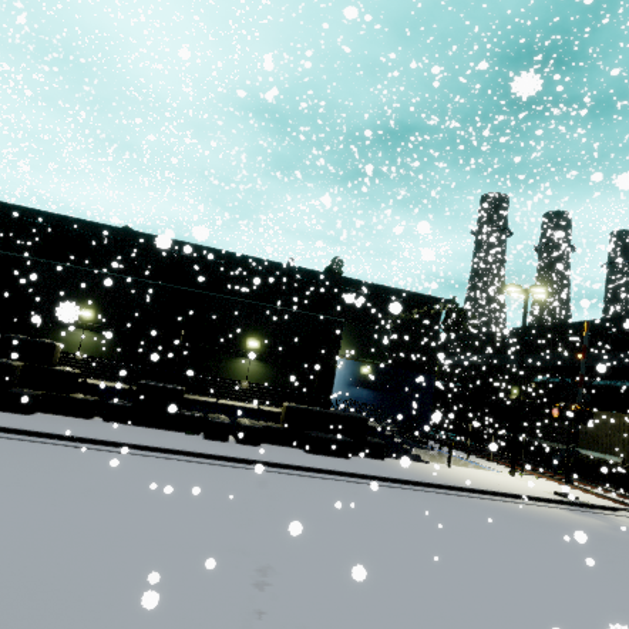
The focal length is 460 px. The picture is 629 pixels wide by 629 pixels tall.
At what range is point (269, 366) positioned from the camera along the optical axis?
922 inches

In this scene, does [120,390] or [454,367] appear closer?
[120,390]

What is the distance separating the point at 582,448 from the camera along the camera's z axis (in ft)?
92.6

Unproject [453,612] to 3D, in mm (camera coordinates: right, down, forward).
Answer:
(2264, 4888, 7775)

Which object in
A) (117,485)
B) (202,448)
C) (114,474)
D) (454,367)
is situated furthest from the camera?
(454,367)

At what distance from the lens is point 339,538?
10419 mm

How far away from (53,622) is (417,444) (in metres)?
26.7

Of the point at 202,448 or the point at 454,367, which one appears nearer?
the point at 202,448

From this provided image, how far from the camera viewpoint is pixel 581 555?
12.5 m

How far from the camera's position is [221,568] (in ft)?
25.8

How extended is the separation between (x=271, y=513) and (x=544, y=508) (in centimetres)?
1227

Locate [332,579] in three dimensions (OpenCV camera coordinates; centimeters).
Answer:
(30, 463, 819)

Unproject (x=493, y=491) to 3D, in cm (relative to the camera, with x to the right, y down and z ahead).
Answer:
(701, 697, 1847)

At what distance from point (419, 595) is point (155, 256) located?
87.6 feet

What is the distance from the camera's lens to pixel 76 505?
31.2ft

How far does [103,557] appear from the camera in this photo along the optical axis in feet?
24.5

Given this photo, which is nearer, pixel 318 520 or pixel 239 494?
pixel 318 520

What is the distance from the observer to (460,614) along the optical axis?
7771 millimetres

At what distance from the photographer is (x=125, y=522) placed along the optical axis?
908cm

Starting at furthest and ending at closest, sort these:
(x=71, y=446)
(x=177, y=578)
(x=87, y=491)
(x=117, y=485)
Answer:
(x=71, y=446)
(x=117, y=485)
(x=87, y=491)
(x=177, y=578)

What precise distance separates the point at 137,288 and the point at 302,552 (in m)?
16.5

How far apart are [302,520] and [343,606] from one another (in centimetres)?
408

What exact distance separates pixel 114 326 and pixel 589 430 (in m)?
27.5
